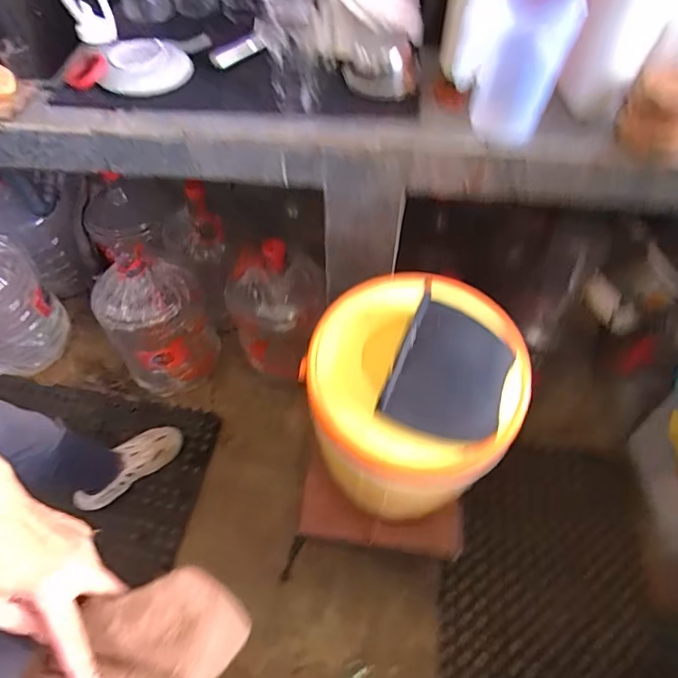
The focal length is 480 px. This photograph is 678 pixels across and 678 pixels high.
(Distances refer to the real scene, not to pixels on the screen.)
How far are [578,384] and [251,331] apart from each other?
3.265 ft

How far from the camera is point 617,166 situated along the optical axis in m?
0.696

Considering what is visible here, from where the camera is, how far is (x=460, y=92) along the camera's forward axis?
0.767m

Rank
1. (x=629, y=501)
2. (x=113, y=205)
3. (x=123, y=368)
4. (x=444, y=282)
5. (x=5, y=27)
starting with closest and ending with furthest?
(x=444, y=282), (x=5, y=27), (x=629, y=501), (x=113, y=205), (x=123, y=368)

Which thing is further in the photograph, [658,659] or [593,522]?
[593,522]

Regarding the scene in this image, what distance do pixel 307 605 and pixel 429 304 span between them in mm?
899

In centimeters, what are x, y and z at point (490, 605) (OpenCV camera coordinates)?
(37.8, 66.7, 121.2)

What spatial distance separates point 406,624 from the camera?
1.174m

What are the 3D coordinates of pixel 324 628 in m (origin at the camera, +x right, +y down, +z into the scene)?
(-0.036, 0.707, 1.170)

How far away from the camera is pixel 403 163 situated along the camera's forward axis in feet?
2.343

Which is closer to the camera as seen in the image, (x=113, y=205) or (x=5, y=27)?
(x=5, y=27)

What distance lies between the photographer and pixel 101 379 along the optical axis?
1.603 meters

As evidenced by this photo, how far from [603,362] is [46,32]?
1.701 m

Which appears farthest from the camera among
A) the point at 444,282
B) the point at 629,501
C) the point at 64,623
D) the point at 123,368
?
the point at 123,368

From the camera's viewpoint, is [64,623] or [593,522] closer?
[64,623]

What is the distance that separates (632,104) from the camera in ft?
2.260

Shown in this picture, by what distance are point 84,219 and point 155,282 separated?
48.4cm

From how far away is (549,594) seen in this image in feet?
4.030

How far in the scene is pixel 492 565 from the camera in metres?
1.270

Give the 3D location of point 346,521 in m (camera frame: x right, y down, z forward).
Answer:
(0.012, 0.344, 0.902)

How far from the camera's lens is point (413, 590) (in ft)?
3.966

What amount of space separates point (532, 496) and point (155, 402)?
118.1 centimetres

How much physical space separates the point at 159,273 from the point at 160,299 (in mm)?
76
